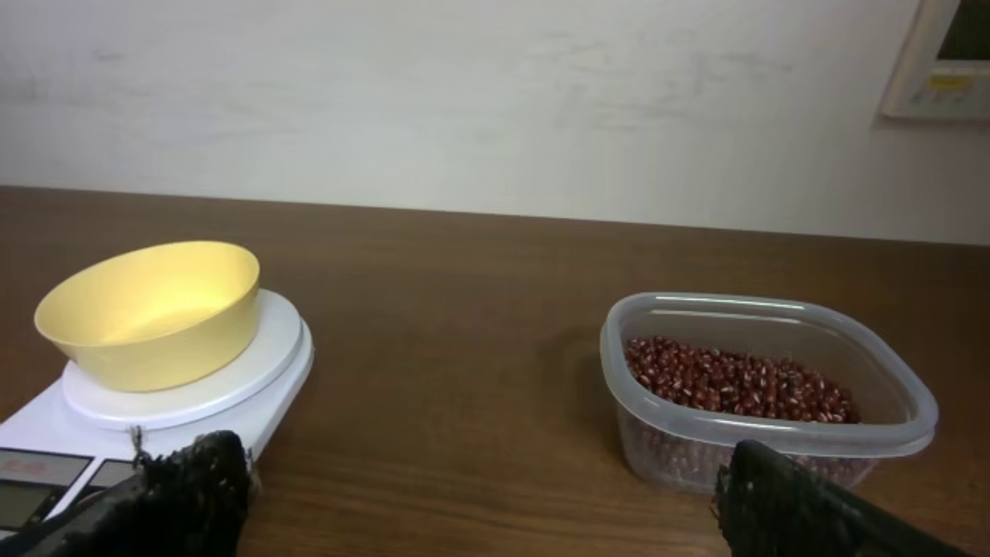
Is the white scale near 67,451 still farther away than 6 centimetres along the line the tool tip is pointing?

Yes

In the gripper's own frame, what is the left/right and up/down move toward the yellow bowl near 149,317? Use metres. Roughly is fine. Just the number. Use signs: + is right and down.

[-0.24, 0.10]

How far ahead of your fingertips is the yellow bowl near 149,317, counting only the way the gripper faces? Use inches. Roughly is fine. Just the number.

9

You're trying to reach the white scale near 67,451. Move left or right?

left

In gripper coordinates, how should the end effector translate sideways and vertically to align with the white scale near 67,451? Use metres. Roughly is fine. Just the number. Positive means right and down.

[-0.24, 0.13]

